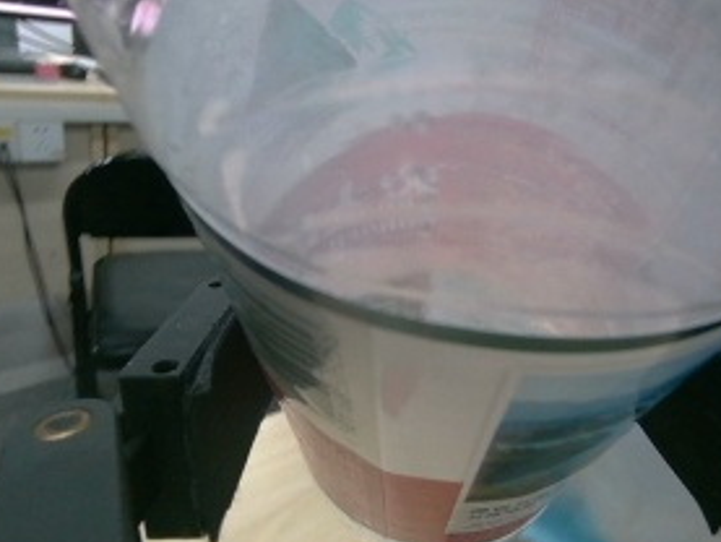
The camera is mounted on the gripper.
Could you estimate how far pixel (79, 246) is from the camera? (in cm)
96.8 centimetres
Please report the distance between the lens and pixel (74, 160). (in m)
1.367 metres
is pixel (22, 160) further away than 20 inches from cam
yes
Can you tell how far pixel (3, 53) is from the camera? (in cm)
149.7 centimetres
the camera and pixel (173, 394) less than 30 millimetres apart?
no
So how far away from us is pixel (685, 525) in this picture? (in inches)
6.4 inches
